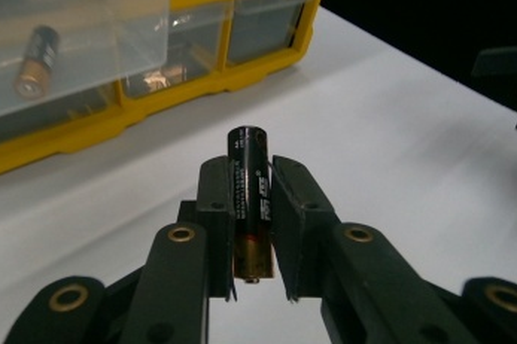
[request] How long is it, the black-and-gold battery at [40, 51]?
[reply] 3.5 cm.
